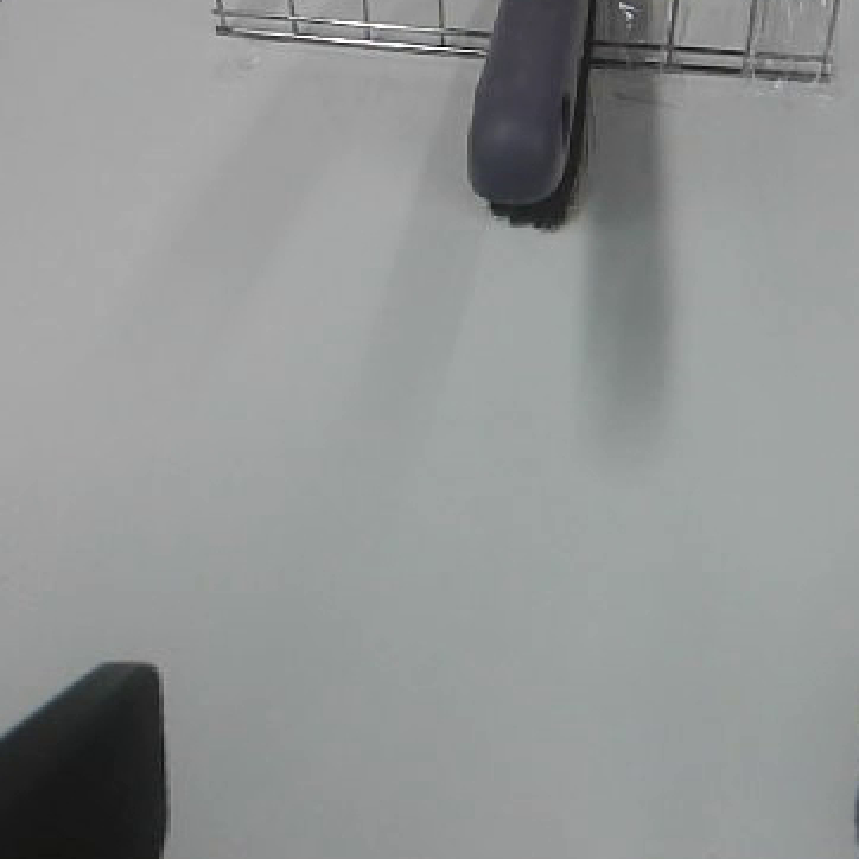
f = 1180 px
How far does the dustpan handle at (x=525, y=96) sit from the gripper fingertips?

26.0cm

